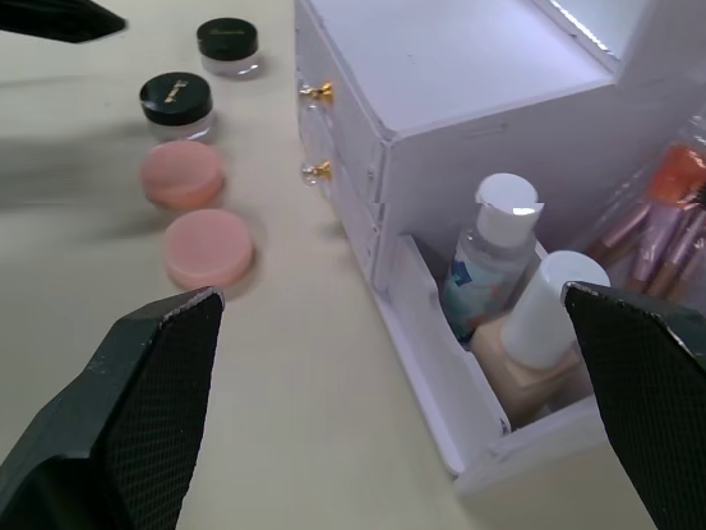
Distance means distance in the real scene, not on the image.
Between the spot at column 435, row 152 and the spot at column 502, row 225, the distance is 4 centimeters.
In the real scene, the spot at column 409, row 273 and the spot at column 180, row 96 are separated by 23 centimeters, point to point.
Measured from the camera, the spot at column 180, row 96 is 36 centimeters away.
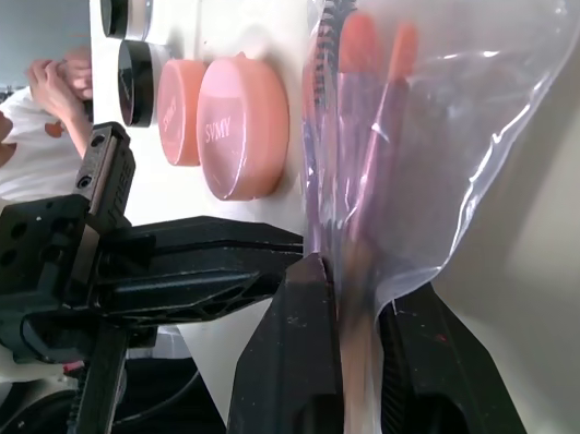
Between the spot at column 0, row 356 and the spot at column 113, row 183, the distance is 6 centimeters.
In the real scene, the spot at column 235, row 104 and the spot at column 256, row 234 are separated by 6 centimeters, point to point.
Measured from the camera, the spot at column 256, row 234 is 13 centimeters away.
